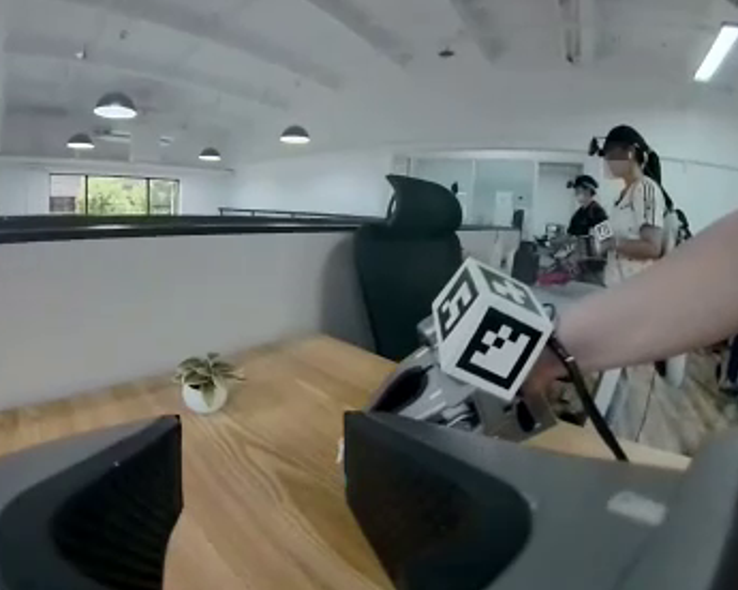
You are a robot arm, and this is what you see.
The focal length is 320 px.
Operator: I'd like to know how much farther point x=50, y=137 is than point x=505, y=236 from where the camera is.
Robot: 0.5 metres, approximately.
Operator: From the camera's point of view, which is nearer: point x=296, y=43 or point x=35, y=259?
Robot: I'd say point x=35, y=259.
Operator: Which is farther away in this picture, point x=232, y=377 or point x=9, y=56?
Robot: Point x=9, y=56 sits farther back.
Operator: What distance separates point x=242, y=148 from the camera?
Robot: Depth: 6.0 metres.
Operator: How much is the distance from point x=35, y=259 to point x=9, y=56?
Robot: The distance is about 5.8 metres.
